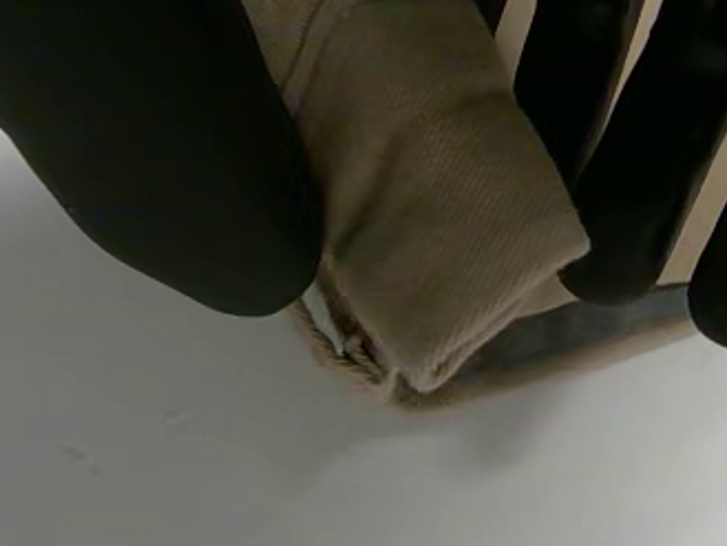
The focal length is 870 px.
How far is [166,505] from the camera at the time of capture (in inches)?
6.10

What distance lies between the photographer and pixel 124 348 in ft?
0.53

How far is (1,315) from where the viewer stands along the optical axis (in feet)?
0.51

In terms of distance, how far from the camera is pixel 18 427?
5.96 inches

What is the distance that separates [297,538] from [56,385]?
5.0cm

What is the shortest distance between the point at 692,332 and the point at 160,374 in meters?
0.12

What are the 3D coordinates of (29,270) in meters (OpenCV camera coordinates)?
(-0.057, 0.000, 0.159)

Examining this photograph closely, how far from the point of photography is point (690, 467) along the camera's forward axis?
0.637 ft

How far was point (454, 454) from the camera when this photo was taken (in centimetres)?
17.5

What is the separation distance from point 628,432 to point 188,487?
97 millimetres

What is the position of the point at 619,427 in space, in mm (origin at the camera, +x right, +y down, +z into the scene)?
(58, 35, 190)

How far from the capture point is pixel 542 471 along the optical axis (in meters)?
0.18

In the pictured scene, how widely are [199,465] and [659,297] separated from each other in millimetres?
115

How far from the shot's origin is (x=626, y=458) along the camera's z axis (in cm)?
18.9

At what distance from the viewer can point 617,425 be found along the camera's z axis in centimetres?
19.0

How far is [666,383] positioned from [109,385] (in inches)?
4.83

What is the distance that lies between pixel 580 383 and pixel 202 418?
0.272 ft

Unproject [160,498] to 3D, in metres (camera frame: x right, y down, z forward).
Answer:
(-0.035, 0.039, 0.155)
